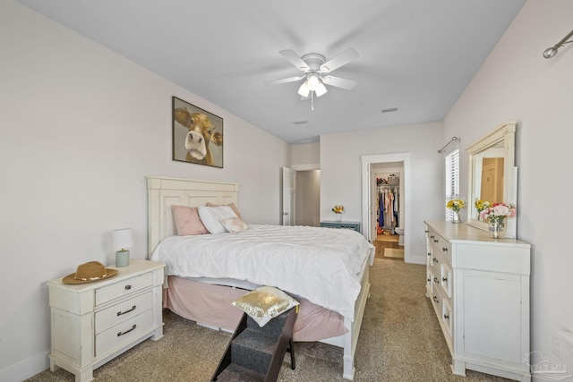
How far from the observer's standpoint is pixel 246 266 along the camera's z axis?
2164mm

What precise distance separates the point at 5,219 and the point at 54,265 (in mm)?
484

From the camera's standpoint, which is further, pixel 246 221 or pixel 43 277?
pixel 246 221

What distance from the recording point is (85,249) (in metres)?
2.14

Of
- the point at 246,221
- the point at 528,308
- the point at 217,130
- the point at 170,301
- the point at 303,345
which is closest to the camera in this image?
the point at 528,308

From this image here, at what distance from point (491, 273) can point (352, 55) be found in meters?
1.97

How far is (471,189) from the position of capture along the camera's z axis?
2.80 m

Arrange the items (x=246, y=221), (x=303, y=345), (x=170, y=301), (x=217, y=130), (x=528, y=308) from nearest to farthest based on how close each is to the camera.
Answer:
(x=528, y=308) → (x=303, y=345) → (x=170, y=301) → (x=217, y=130) → (x=246, y=221)

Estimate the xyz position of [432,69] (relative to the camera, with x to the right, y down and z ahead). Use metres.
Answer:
(1.66, -1.38, 2.70)

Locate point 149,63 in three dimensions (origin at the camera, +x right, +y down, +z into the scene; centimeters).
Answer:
(-151, -140, 260)

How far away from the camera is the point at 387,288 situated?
135 inches

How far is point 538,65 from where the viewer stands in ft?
5.42

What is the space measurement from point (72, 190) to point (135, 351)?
1497mm

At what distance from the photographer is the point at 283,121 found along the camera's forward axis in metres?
4.54

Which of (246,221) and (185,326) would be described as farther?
(246,221)

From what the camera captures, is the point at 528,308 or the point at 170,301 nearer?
the point at 528,308

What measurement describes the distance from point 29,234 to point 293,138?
15.7ft

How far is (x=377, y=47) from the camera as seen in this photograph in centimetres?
230

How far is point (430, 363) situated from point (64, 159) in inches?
136

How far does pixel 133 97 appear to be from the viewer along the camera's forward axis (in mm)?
2590

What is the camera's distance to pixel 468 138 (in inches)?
121

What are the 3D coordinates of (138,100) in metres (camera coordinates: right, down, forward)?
(-1.64, -1.00, 2.63)

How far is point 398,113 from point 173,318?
448cm
